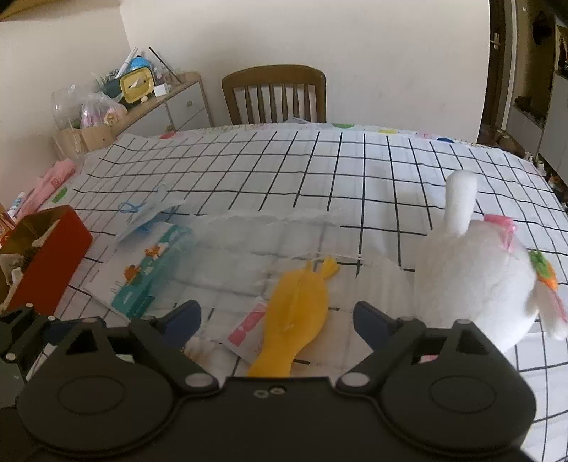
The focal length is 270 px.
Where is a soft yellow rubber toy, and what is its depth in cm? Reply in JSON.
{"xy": [298, 305], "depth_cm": 17.1}
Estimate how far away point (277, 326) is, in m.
0.171
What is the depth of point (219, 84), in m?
1.004
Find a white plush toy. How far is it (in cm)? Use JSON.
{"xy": [474, 272], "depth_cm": 11.9}
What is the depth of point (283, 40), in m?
0.818
